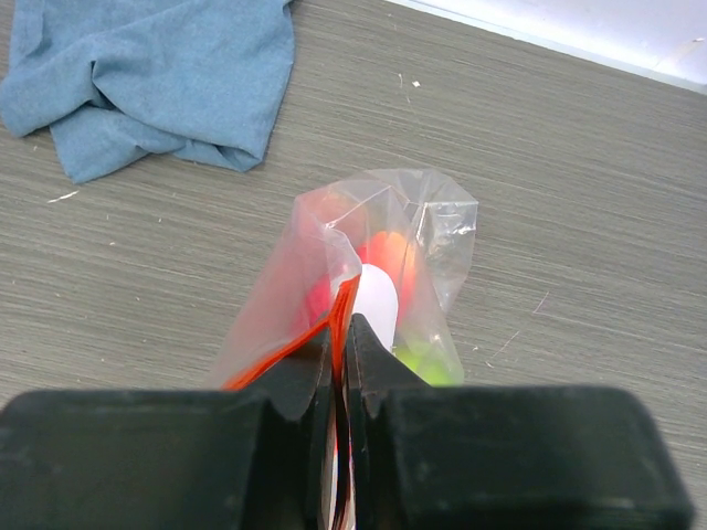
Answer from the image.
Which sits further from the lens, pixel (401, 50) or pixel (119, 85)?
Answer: pixel (401, 50)
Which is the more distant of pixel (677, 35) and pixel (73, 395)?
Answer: pixel (677, 35)
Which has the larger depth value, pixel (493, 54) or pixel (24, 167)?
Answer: pixel (493, 54)
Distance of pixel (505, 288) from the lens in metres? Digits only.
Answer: 0.400
